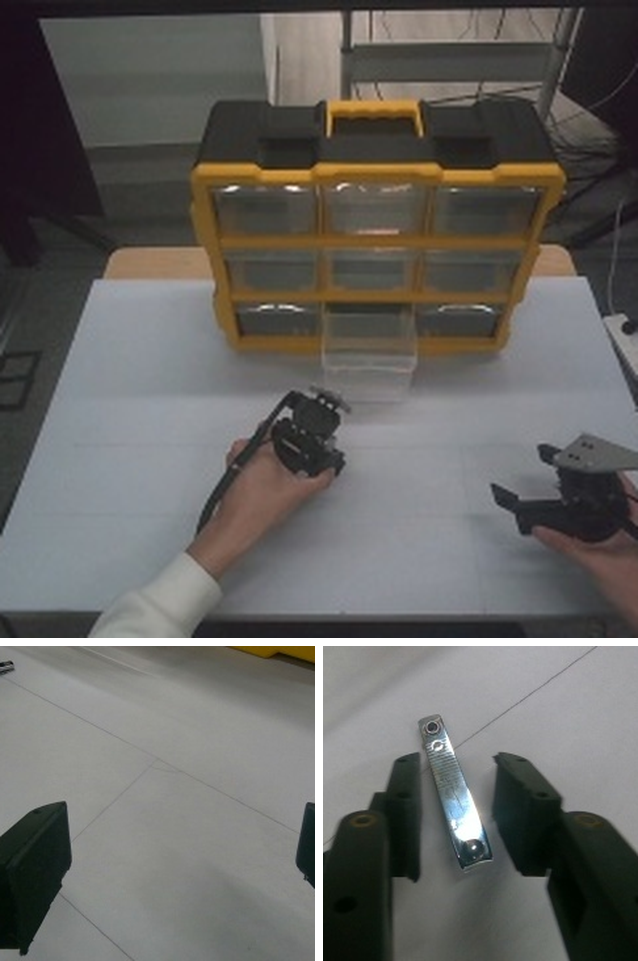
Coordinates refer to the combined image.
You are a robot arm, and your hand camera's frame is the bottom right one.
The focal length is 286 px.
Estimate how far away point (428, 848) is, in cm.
10.8
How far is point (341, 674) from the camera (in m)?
0.11
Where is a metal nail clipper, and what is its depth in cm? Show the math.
Pixel: (454, 792)
Endpoints: (428, 717), (478, 864)
Apparent size = √((478 - 428)² + (864 - 717)²) = 155 px
True size ≈ 5.8 cm
Distance = focal length × true size / apparent size = 286 × 5.8 / 155 = 10.7 cm
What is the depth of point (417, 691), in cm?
11.2
